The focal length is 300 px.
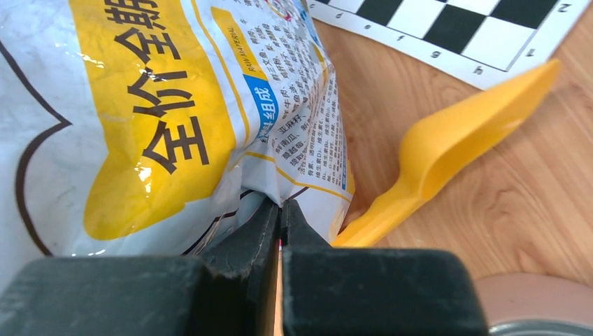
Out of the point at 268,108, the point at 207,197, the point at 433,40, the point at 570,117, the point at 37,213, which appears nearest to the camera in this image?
the point at 37,213

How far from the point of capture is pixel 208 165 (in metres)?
0.094

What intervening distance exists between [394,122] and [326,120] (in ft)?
0.403

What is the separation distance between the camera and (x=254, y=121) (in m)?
0.110

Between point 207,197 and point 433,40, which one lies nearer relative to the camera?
point 207,197

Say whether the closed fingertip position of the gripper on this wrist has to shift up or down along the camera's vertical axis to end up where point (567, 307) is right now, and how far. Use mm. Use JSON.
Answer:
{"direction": "down", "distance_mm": 76}

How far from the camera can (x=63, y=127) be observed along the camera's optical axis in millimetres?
78

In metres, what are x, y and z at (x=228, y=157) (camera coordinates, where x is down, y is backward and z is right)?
(-0.003, -0.100, -0.022)

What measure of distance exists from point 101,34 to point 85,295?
89 mm

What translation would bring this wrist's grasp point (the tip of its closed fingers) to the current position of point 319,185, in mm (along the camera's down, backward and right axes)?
(-8, -16, 20)

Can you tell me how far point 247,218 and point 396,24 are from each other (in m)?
0.251

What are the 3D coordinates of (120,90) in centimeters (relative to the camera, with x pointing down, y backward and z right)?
(-2.2, -8.8, -5.1)

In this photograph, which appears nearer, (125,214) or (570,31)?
(125,214)

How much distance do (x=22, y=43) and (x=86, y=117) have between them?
0.024m

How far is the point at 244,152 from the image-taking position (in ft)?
0.369

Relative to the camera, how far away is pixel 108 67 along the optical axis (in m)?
0.089

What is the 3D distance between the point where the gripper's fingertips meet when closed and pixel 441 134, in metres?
0.123

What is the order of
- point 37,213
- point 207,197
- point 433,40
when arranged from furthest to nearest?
1. point 433,40
2. point 207,197
3. point 37,213

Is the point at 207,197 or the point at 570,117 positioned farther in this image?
the point at 570,117

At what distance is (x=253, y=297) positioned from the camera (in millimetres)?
61

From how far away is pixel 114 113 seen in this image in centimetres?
8.6

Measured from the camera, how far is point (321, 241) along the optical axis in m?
0.090

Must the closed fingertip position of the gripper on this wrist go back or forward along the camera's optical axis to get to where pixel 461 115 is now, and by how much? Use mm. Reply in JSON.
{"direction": "forward", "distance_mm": 45}

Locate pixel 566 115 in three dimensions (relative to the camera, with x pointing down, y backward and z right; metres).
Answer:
(-0.037, -0.216, 0.199)

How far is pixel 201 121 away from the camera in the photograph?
0.318ft

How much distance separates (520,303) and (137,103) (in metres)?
0.269
